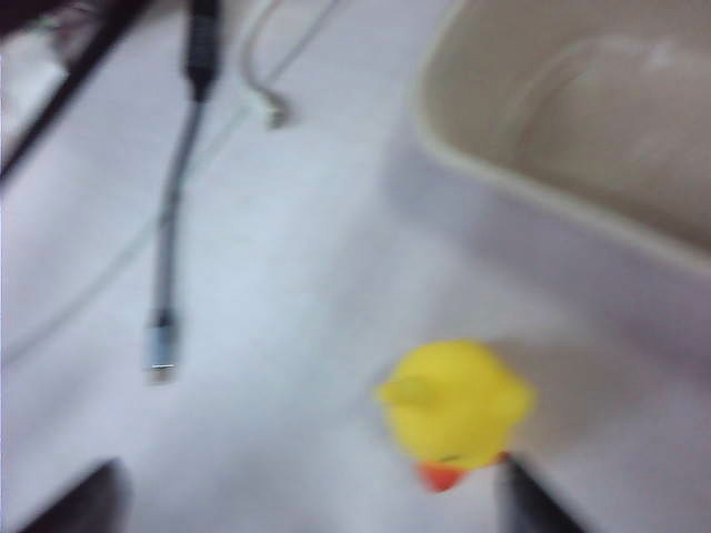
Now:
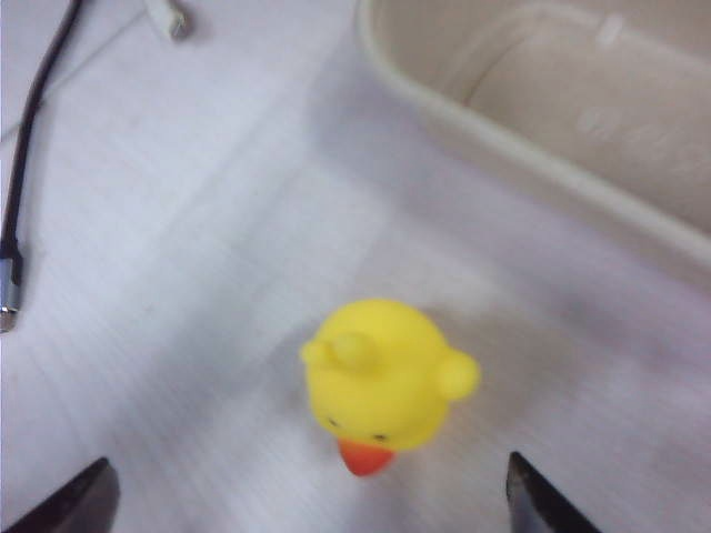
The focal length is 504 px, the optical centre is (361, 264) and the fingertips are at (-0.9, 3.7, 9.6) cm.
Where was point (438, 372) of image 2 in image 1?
[492, 403]
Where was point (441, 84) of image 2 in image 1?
[493, 138]
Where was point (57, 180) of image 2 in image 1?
[196, 258]
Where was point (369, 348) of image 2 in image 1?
[428, 389]
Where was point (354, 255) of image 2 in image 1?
[429, 299]
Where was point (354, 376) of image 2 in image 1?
[422, 411]
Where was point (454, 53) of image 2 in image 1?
[508, 100]
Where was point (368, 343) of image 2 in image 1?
[427, 385]
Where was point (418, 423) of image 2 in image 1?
[478, 446]
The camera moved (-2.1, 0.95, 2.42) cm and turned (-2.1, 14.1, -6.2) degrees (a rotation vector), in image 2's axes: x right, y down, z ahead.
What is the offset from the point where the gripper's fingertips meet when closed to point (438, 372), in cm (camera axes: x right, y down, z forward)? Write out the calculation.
In image 1: (492, 403)
Lens distortion: small
With the camera's turn undone = (492, 403) rotated by (2.1, -14.1, 6.2) degrees = (351, 386)
Shift in x = 351 - 438 = -87 px
Pixels from centre = 351 - 361 = -10 px
Depth = (focal length * move right - pixels from centre * move ahead) / shift = (504 * (-2.1) - (-10) * 2.42) / (-87) = (-1058.4 - (-24.2)) / (-87) = -1034.2 / (-87) = 11.9 cm
Right of the camera = (x - centre x) * depth / focal length = (438 - 361) * 11.9 / 504 = 1.8 cm
Down from the camera = (y - centre y) * depth / focal length = (372 - 264) * 11.9 / 504 = 2.6 cm
Offset = (right, down, depth) - fingertips = (1.8, 2.6, 11.9) - (-0.9, 3.7, 9.6) = (2.7, -1.1, 2.3) cm
Would closing now pinch that exact spot? no
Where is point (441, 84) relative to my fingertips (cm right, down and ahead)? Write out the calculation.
In image 1: (493, 138)
Lens distortion: small
With the camera's turn undone = (493, 138) rotated by (2.1, -14.1, 6.2) degrees = (380, 131)
Shift in x = 380 - 441 = -61 px
Pixels from centre = 380 - 361 = 19 px
Depth = (focal length * move right - pixels from centre * move ahead) / shift = (504 * (-2.1) - 19 * 2.42) / (-61) = (-1058.4 - 45.98) / (-61) = -1104.38 / (-61) = 18.1 cm
Right of the camera = (x - centre x) * depth / focal length = (441 - 361) * 18.1 / 504 = 2.9 cm
Down from the camera = (y - centre y) * depth / focal length = (84 - 264) * 18.1 / 504 = -6.5 cm
Offset = (right, down, depth) - fingertips = (2.9, -6.5, 18.1) - (-0.9, 3.7, 9.6) = (3.8, -10.2, 8.5) cm
Would closing now pinch that exact spot? no
